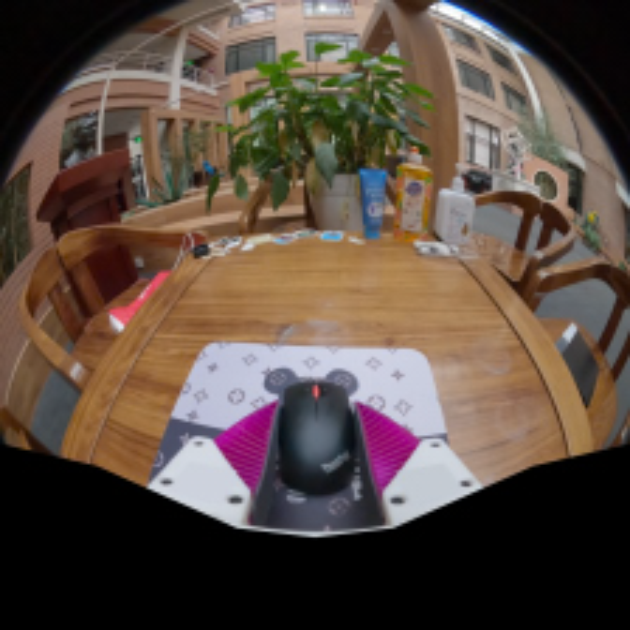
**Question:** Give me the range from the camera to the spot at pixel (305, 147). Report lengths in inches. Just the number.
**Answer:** 30.4

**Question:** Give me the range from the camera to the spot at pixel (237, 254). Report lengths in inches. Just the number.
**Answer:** 19.6

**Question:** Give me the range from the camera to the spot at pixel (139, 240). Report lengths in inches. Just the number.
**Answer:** 28.7

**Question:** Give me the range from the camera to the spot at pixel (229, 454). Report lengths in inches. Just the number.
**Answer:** 3.7

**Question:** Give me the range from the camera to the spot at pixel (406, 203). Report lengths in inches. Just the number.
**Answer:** 18.6

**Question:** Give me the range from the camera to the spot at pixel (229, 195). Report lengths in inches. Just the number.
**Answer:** 71.8

